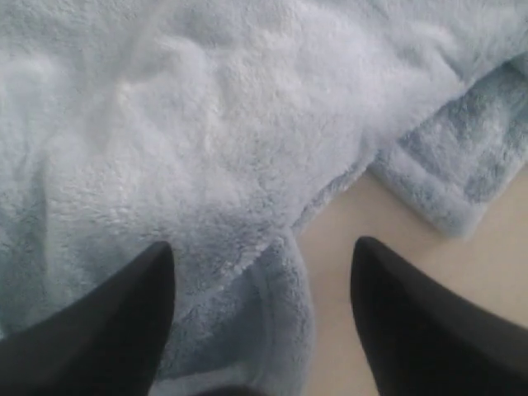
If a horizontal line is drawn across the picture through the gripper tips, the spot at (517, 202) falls above it.
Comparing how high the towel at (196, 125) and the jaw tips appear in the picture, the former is higher.
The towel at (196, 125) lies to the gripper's left.
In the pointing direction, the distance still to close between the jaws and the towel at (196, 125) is 48 mm.
